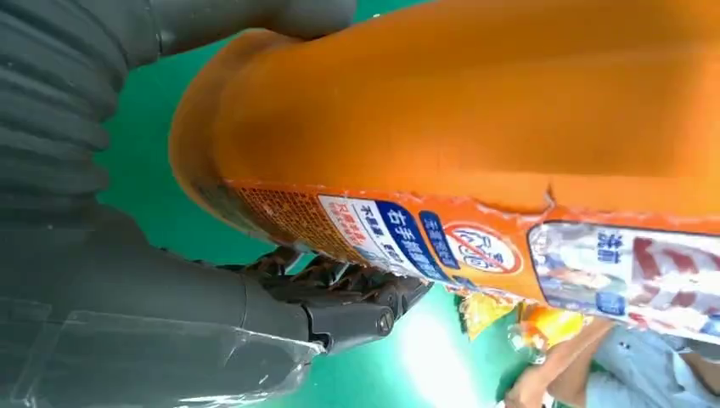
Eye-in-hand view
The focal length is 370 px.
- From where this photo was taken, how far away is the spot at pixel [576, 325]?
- 53.2 centimetres
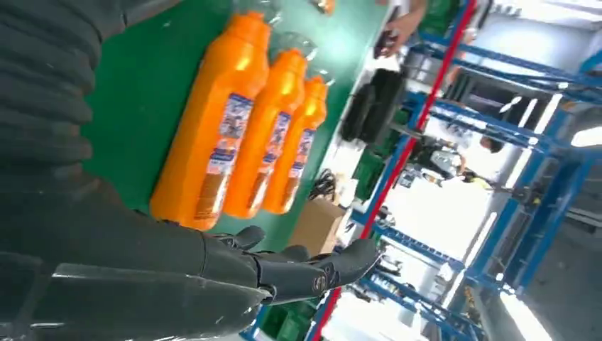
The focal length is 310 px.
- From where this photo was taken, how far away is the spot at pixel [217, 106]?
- 34.9 centimetres
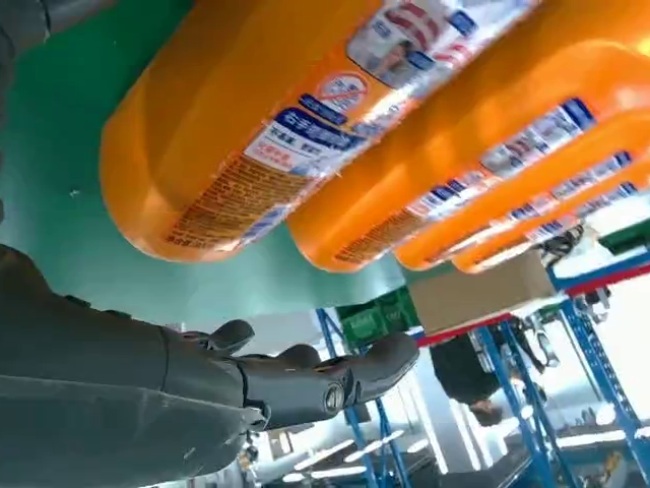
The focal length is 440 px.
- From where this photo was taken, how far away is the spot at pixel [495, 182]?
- 25.6 centimetres
